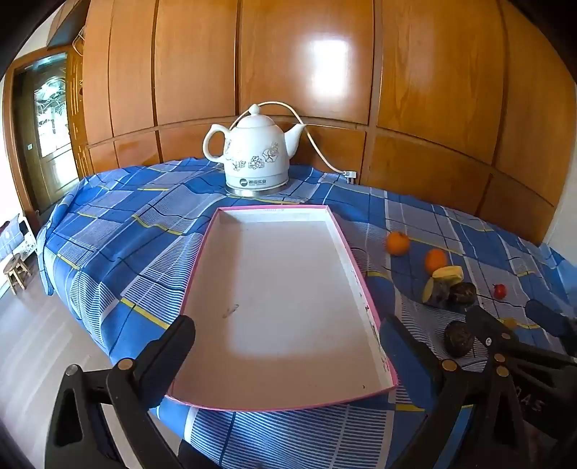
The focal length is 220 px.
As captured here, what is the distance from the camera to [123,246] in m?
0.31

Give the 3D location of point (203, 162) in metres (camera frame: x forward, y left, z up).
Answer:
(0.678, 0.282, 0.304)

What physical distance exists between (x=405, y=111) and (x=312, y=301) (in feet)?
1.71

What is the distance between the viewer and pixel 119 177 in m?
0.62

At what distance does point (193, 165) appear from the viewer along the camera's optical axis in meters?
0.67

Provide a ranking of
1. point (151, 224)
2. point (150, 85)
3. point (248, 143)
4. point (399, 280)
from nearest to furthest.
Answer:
point (399, 280) → point (151, 224) → point (248, 143) → point (150, 85)

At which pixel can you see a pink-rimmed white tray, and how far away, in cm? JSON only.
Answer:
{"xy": [371, 318], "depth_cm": 19.8}

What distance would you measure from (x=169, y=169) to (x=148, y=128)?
0.851ft

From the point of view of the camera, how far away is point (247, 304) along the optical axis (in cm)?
23.9

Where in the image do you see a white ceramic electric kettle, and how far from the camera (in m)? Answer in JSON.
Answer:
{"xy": [254, 155], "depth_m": 0.415}

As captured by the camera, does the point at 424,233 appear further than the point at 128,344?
Yes

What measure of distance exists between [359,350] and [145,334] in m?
0.23

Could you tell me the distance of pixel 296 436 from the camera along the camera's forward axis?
132 mm

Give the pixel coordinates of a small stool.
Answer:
(16, 272)

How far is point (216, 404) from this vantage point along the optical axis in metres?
0.15

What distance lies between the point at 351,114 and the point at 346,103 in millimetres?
31

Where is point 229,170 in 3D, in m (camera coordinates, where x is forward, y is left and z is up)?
(0.454, 0.126, 0.177)

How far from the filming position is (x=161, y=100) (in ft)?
1.92

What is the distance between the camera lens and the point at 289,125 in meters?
0.55

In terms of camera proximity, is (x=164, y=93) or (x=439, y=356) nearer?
(x=439, y=356)
